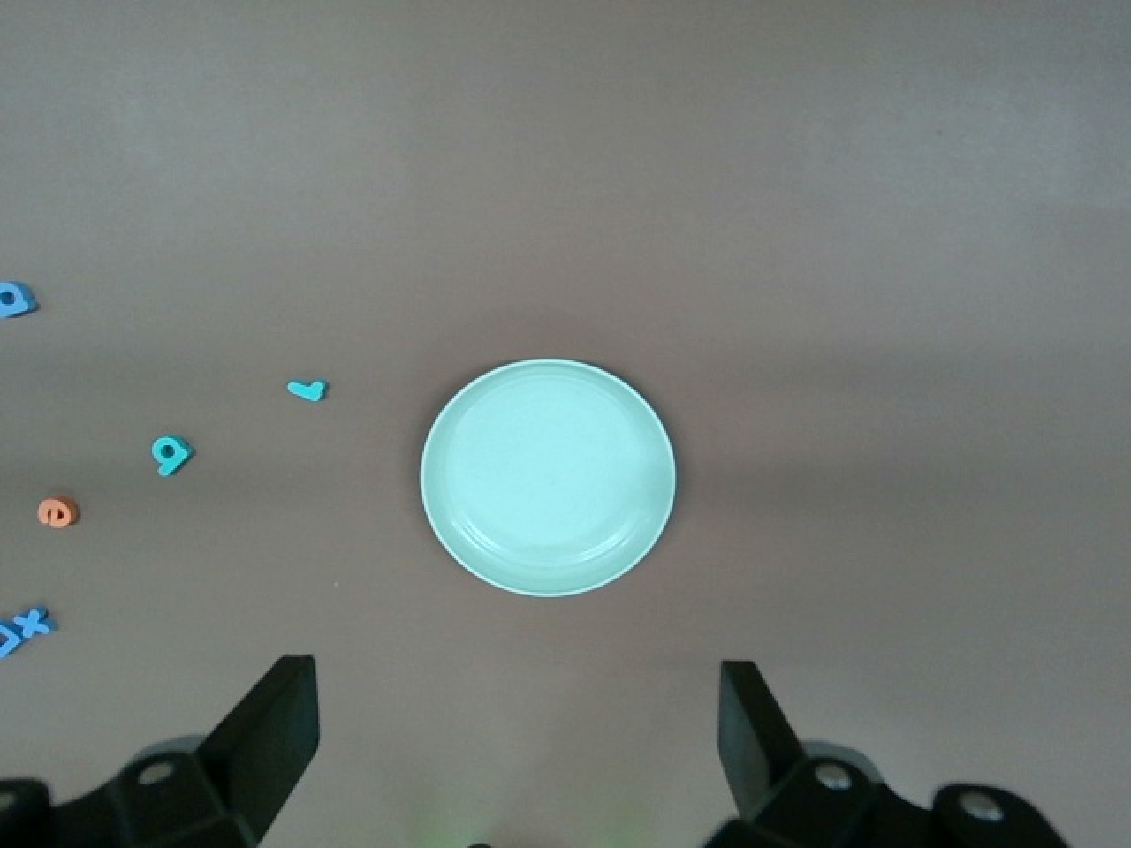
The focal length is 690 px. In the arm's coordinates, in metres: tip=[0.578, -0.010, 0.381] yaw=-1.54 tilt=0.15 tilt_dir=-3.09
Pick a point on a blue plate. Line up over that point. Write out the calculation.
Blue plate: at (548, 467)
Spot straight below the gripper: (548, 377)
Error right in the image ≈ -0.001 m
Error up in the image ≈ -0.074 m
Image right, in the arm's axes = (cos(yaw), sin(yaw)) = (cos(-1.54), sin(-1.54)) = (0.031, -1.000)
Image up, in the arm's axes = (-sin(yaw), cos(yaw)) = (1.000, 0.031)
Move = error right * image right + error up * image up = -0.001 * (0.031, -1.000) + (-0.074) * (1.000, 0.031) = (-0.074, -0.001) m
Goal = tip + move = (0.578, -0.010) + (-0.074, -0.001) = (0.504, -0.011) m
Distance to move = sqrt((-0.074)^2 + (-0.001)^2) = 0.074 m
Lined up before the move (within 0.02 m)? 0.074 >= 0.02, so no
